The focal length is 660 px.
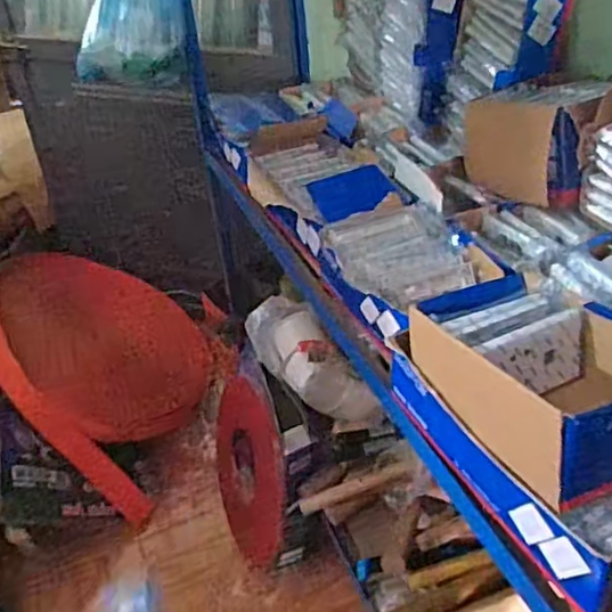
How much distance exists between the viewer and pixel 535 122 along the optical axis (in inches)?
30.56

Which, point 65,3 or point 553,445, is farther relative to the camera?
point 65,3

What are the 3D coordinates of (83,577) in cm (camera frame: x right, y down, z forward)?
(-42.8, 52.1, 139.1)

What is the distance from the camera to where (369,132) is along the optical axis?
1.089 m

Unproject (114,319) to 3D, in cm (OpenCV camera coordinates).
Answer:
(-45.5, 2.4, 164.3)

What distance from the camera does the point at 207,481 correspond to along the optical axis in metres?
1.621

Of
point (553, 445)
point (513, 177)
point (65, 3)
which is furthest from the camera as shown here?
point (65, 3)

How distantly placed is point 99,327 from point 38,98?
2.165ft

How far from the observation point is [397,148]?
3.423 feet

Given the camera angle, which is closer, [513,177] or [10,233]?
[513,177]

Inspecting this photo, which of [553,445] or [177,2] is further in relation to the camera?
[177,2]

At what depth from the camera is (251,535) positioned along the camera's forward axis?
142.2 cm

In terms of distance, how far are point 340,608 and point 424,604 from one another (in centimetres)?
25.2

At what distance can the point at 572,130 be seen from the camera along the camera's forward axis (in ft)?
2.541

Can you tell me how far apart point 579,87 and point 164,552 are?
1.231 metres

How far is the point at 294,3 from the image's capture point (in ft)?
4.346

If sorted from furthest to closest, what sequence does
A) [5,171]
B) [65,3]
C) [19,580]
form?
[65,3]
[5,171]
[19,580]

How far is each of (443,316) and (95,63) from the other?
0.789 meters

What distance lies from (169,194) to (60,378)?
24.50 inches

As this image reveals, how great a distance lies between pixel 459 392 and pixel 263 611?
89.0 centimetres

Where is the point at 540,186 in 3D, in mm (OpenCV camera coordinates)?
(301, -155, 814)

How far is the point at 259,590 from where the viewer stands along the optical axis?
1.337m

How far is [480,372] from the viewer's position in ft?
1.767
